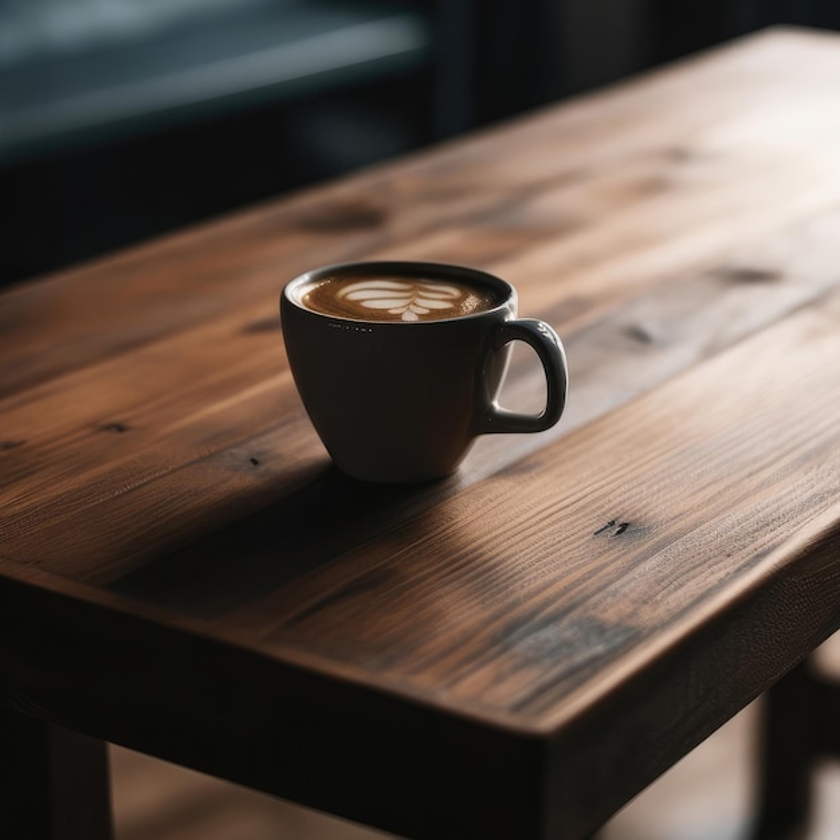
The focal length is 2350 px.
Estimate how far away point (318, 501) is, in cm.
93.6
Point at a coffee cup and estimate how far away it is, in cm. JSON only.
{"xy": [409, 364], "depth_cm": 91.4}
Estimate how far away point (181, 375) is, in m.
1.091
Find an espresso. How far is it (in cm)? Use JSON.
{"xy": [399, 297], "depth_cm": 95.4}
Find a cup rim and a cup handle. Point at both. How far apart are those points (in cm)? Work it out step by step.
Cup rim: at (403, 271), depth ≈ 98.2 cm
Cup handle: at (552, 376), depth ≈ 92.3 cm
Difference across the image ≈ 7.4 cm
Depth difference = 98.2 - 92.3 = 5.9 cm
Total distance = √(difference across the image² + depth difference²) = √(7.4² + 5.9²) = 9.5 cm
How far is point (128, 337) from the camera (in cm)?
115.0
